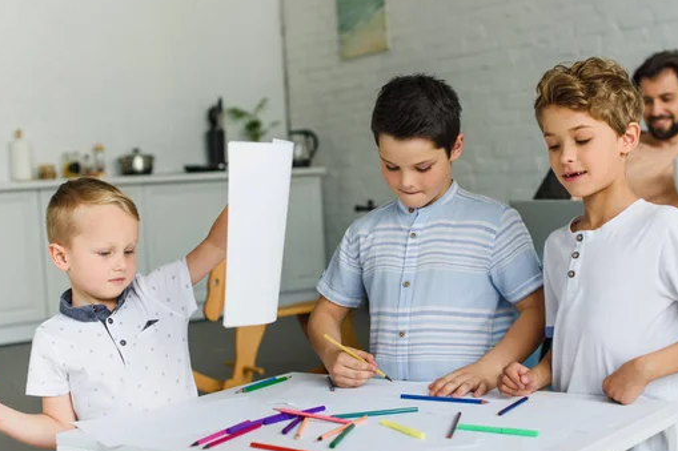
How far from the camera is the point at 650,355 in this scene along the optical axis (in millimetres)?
1420

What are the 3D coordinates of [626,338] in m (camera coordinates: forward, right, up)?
(1.52, 0.45, -0.18)

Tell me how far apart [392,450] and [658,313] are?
0.57m

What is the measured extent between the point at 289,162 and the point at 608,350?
0.58 m

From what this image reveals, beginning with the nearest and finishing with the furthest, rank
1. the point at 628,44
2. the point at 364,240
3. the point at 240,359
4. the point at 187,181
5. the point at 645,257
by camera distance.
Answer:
the point at 645,257 < the point at 364,240 < the point at 240,359 < the point at 628,44 < the point at 187,181

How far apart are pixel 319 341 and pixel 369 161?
4625mm

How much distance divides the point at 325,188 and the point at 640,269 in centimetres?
535

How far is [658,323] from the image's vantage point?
4.95 ft

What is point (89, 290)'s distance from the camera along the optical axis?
1604 millimetres

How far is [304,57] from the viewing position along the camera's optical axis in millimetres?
6908

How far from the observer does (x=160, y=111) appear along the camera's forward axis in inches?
258

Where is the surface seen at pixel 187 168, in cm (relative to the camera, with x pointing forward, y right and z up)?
(624, -98, 37)

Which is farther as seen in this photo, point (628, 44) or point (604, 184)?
point (628, 44)

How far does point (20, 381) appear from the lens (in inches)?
178

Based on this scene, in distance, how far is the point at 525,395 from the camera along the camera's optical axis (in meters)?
1.43

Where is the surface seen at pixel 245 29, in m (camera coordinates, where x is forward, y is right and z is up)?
(6.94, -0.67, 1.40)

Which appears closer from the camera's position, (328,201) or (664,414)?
(664,414)

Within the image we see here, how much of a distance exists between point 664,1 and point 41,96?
146 inches

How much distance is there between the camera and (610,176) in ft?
5.09

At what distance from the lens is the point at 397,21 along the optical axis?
6.06 metres

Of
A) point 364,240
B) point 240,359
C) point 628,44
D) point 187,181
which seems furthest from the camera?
point 187,181

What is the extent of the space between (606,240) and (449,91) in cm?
44
